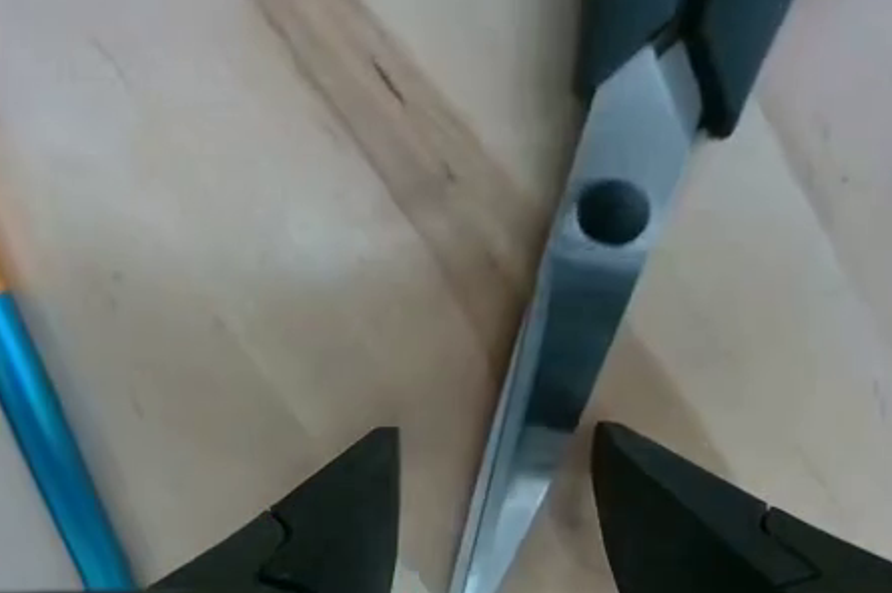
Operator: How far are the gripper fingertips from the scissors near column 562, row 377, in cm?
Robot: 1.7 centimetres.
